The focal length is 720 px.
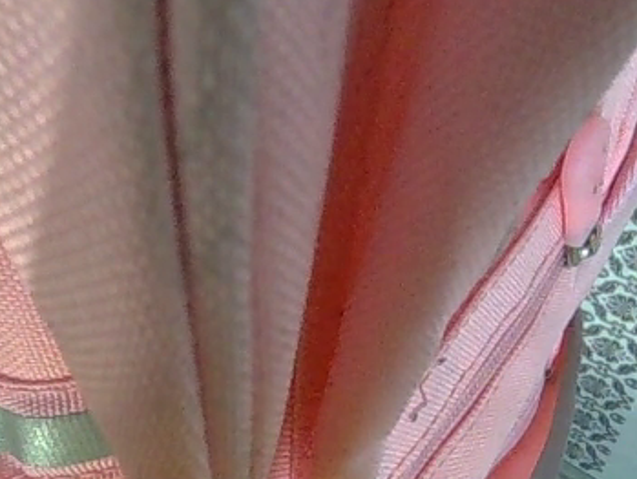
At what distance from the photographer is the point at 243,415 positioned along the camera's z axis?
0.221 feet

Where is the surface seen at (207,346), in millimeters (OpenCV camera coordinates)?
(-10, 10, 64)

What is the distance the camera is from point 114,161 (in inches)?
2.26

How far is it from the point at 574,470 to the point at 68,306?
88.3 centimetres

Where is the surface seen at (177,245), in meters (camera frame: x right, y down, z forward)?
(-0.012, 0.001, 0.060)

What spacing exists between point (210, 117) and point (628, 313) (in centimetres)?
67.7

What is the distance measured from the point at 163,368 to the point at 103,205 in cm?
1.6

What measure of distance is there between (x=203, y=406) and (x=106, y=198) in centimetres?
2.2

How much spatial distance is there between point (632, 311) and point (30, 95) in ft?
2.231

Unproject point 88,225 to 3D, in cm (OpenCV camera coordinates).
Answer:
(-2.0, -0.1, 6.0)

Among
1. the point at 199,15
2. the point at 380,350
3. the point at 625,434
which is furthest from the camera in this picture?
the point at 625,434

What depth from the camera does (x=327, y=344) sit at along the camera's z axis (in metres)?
0.087

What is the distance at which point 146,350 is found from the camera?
63 millimetres

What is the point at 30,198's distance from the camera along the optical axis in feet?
0.199

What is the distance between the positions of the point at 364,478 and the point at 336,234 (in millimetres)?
32

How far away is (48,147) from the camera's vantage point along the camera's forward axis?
58 millimetres

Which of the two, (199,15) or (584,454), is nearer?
(199,15)

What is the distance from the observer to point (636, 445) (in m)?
0.765

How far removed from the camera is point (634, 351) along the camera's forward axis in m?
0.693

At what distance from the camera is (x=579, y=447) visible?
0.826 metres

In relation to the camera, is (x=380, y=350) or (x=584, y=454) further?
(x=584, y=454)

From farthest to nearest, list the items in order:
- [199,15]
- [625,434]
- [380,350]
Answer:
[625,434] → [380,350] → [199,15]

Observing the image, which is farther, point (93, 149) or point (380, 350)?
point (380, 350)
